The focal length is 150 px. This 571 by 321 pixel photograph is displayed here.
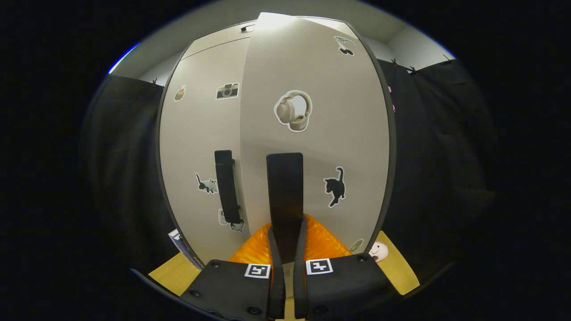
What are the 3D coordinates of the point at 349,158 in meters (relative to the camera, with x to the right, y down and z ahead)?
(0.073, -0.008, 0.155)

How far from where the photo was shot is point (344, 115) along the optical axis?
0.150 metres

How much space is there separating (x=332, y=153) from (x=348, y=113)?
61mm

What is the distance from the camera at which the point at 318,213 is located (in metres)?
0.163

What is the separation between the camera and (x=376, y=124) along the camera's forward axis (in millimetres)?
157

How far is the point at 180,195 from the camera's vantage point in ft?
0.598

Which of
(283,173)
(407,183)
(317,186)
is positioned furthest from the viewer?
(407,183)

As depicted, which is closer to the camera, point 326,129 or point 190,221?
point 326,129

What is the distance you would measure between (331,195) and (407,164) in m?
0.714

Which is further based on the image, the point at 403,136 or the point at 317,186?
the point at 403,136

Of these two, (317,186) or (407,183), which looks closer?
(317,186)

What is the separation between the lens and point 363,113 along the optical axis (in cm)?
15.4

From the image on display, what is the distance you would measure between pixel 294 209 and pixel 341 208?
80mm

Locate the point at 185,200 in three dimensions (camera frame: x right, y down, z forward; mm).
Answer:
(-164, 68, 183)

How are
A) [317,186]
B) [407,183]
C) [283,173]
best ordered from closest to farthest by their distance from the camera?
[283,173] < [317,186] < [407,183]

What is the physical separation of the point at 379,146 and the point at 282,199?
0.486ft

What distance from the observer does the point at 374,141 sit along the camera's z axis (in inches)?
6.27

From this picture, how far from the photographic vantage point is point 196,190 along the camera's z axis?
7.09 inches

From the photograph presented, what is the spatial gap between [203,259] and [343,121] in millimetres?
379

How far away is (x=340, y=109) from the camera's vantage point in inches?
5.85

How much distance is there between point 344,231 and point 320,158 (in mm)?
127

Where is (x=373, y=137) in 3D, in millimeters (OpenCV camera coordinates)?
(113, -38, 159)

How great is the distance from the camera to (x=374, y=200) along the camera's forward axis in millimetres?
173
